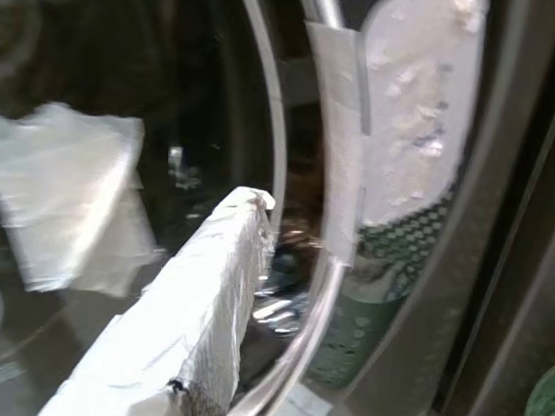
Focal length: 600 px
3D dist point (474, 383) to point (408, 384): 7.8 centimeters
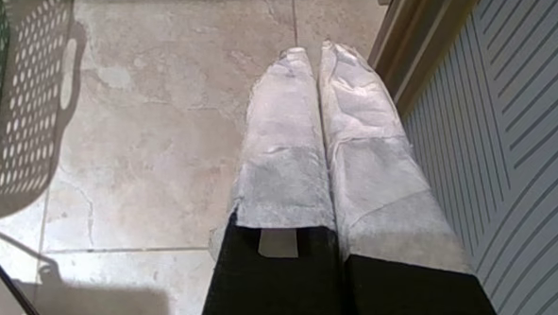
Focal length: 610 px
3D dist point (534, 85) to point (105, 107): 62.0 centimeters
